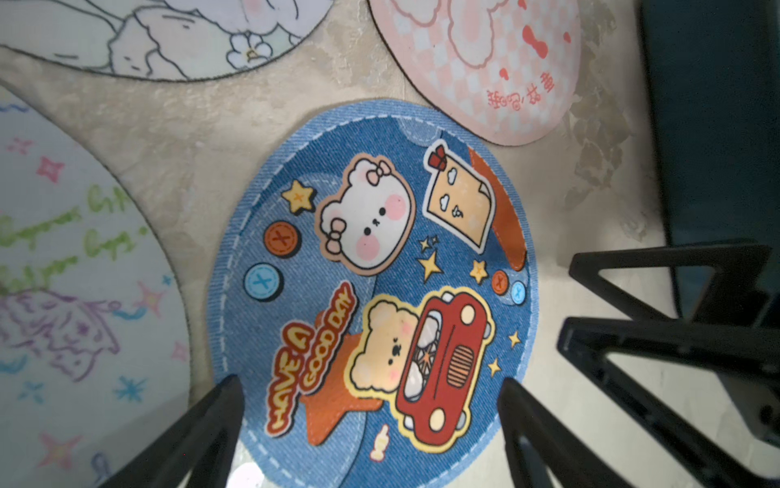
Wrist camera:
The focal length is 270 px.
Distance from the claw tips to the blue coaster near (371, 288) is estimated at 41 millimeters.
